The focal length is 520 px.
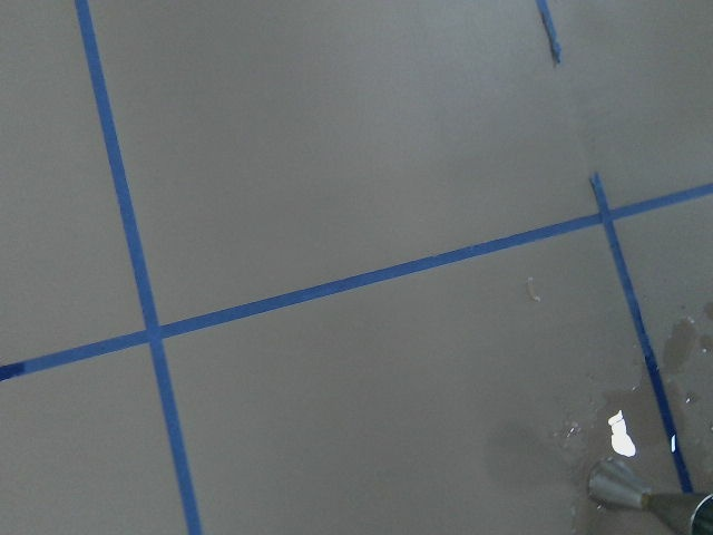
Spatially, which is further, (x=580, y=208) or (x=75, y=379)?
(x=580, y=208)

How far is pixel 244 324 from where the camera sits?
416 mm

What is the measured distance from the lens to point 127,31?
42.9 cm

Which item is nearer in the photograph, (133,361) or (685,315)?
(133,361)

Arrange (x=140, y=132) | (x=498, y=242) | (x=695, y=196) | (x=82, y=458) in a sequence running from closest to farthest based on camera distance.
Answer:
1. (x=82, y=458)
2. (x=140, y=132)
3. (x=498, y=242)
4. (x=695, y=196)

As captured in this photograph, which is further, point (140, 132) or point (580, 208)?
point (580, 208)

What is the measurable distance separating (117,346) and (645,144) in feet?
1.645

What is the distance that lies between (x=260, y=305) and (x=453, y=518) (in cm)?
23.5

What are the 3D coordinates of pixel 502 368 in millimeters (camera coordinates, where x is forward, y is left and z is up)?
(445, -125, -84)

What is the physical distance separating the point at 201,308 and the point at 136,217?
8.9 centimetres

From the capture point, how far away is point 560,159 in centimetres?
47.7

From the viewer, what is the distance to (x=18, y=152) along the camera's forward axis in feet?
1.326

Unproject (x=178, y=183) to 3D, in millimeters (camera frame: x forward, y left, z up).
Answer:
(421, 145, 71)

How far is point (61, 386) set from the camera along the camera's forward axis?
389 mm

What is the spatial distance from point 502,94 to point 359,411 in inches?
12.26

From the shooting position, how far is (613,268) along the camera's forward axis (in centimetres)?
47.2

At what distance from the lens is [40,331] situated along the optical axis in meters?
0.391

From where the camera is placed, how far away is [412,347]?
435 mm

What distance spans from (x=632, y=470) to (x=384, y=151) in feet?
1.159

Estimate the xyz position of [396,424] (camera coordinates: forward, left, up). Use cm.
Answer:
(42.5, -3.2, -12.6)

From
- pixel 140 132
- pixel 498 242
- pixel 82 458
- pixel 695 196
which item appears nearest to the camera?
pixel 82 458

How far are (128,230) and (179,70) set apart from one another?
14.0 cm

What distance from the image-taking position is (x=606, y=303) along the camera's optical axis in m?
0.467
